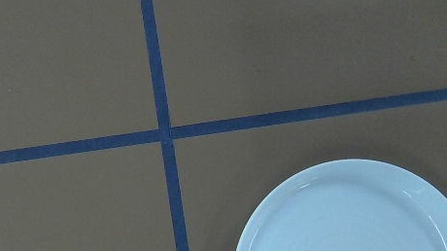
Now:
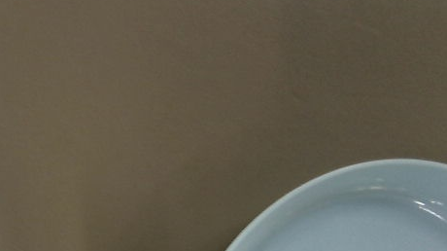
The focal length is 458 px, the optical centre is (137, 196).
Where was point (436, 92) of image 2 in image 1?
[413, 170]
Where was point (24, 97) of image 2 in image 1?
[194, 197]
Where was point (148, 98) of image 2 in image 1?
[251, 191]
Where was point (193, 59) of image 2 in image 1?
[273, 170]
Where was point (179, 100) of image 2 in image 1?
[267, 190]
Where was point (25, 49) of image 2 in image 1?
[193, 175]
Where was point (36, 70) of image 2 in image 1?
[198, 184]
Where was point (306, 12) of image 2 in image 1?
[331, 138]
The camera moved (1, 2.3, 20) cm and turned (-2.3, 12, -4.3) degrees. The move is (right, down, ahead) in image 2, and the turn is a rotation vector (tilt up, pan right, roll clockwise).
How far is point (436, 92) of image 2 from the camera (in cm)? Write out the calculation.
In image 1: (413, 170)
Lens distortion: small
With the camera's turn undone = (413, 170) rotated by (2.3, -12, 4.3) degrees = (298, 170)
Disparity in x = 298 - 436 = -138 px
Pixels from centre = 298 - 137 = 161 px
Depth = (focal length * move right - pixels from centre * move ahead) / disparity = (458 * 1 - 161 * 20) / (-138) = (458 - 3220) / (-138) = -2762 / (-138) = 20.0 cm
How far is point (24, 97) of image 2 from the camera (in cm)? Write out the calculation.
In image 1: (194, 197)
Lens distortion: small
With the camera's turn undone = (194, 197) rotated by (2.3, -12, 4.3) degrees = (98, 179)
Disparity in y = 179 - 97 = 82 px
Pixels from centre = 179 - 196 = -17 px
Depth = (focal length * move down - pixels from centre * move ahead) / disparity = (458 * 2.3 - (-17) * 20) / 82 = (1053.4 - (-340)) / 82 = 1393.4 / 82 = 17.0 cm
